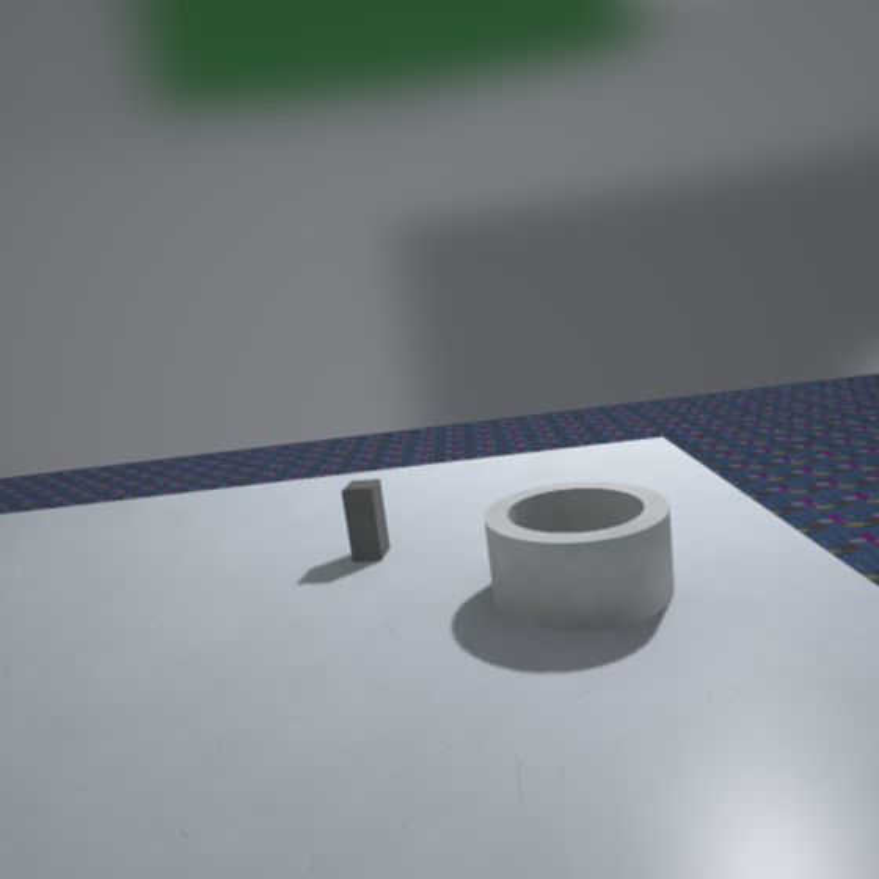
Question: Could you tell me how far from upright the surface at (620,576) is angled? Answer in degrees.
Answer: about 0°

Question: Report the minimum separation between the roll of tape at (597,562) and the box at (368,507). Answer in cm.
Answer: about 9.3 cm

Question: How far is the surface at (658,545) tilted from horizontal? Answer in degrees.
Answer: about 90°

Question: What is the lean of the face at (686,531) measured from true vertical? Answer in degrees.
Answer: about 90°

